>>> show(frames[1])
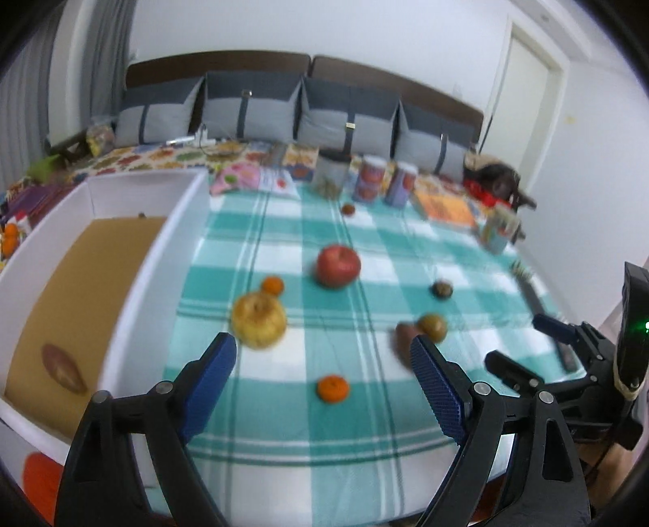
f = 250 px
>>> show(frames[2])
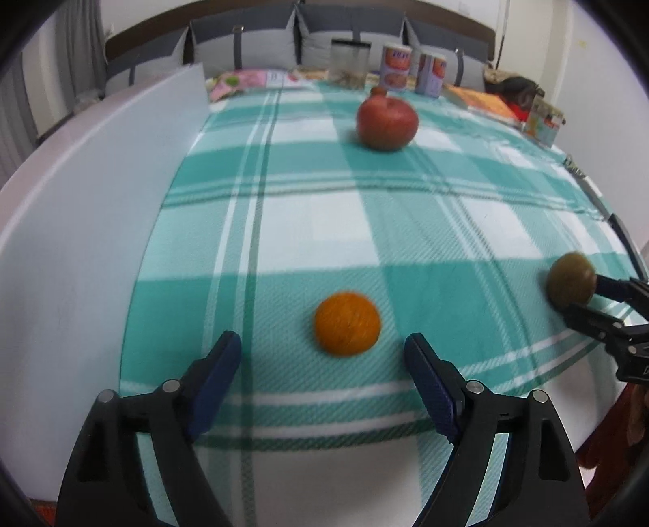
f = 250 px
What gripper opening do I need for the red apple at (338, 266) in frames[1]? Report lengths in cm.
6.6
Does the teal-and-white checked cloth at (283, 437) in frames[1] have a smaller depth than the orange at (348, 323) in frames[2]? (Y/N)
N
